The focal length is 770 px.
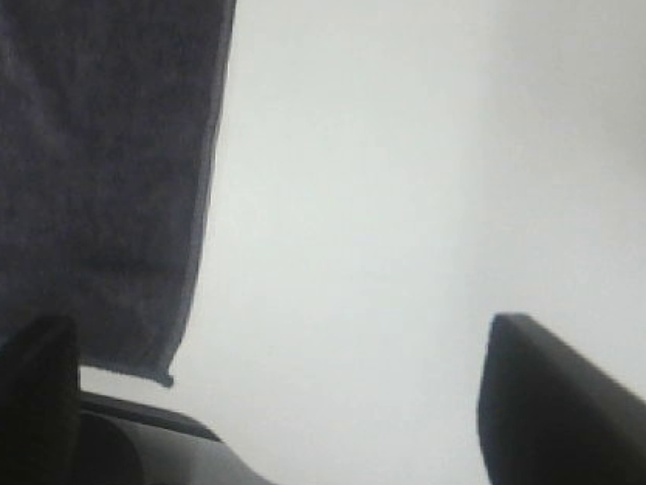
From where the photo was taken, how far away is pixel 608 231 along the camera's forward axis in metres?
0.38

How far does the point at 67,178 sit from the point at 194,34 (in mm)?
97

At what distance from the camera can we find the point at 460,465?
38.5 cm

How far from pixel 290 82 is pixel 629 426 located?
308 mm

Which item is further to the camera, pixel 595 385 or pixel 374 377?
pixel 374 377

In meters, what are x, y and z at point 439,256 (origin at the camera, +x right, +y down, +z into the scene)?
(0.056, 0.006, 0.379)

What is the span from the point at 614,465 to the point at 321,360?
30.4cm

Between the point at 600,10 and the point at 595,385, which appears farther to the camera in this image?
the point at 600,10

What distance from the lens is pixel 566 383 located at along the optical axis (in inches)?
3.87

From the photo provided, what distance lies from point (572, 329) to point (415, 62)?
146 mm

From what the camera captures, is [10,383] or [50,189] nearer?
[10,383]

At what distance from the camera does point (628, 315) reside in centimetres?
37.7

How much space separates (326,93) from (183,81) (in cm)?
7.2

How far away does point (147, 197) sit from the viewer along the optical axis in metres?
0.38

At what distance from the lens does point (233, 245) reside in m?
0.38

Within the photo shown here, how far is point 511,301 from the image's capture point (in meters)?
0.38

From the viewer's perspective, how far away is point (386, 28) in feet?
1.22

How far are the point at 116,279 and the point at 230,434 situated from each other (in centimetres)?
9.4

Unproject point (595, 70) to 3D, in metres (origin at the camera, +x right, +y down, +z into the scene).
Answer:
(0.128, -0.081, 0.369)

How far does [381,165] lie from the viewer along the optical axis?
0.38 m

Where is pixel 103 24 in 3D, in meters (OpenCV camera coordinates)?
(-0.110, -0.110, 0.377)
